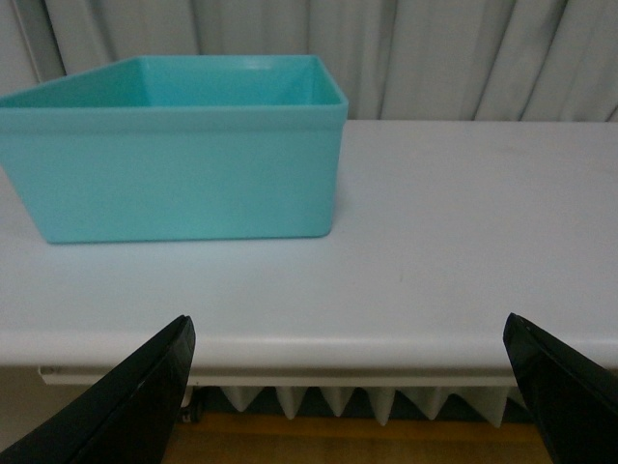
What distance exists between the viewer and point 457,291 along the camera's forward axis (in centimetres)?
29.5

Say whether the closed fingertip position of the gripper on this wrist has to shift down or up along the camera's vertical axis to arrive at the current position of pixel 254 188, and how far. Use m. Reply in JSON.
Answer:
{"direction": "up", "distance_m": 0.060}

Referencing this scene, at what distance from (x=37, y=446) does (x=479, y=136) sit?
632 mm

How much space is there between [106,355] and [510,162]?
1.694 feet

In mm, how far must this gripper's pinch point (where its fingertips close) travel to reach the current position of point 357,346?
161

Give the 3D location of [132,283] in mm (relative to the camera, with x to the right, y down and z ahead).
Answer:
(-134, 35, 293)

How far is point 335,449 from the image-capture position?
33.96 inches

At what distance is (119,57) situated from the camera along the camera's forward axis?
57.9 centimetres

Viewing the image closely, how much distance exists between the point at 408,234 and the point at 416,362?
142 millimetres

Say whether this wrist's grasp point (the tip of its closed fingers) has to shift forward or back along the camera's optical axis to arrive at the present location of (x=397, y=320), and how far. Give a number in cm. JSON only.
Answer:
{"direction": "forward", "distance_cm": 16.7}

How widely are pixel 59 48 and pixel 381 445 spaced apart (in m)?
0.970

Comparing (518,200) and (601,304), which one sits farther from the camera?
(518,200)

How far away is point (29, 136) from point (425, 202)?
1.165 feet

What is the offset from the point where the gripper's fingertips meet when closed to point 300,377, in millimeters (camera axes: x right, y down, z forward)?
(-14, 74, 161)

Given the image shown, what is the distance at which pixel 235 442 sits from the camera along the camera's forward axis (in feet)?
2.848

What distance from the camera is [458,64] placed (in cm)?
57.1

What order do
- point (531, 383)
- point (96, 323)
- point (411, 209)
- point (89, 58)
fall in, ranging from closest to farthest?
point (531, 383) < point (96, 323) < point (411, 209) < point (89, 58)

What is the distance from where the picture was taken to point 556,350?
0.083 metres

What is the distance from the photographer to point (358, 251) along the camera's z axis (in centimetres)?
33.4

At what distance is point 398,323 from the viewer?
0.267 metres

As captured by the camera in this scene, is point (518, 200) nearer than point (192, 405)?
Yes

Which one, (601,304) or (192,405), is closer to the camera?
(601,304)

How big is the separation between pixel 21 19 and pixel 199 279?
1.661ft

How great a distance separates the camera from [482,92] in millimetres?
612

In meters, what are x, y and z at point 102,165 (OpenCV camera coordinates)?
(-0.152, -0.053, 0.283)

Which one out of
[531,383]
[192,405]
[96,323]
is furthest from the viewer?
[192,405]

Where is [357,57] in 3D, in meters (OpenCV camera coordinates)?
(0.074, -0.270, 0.576)
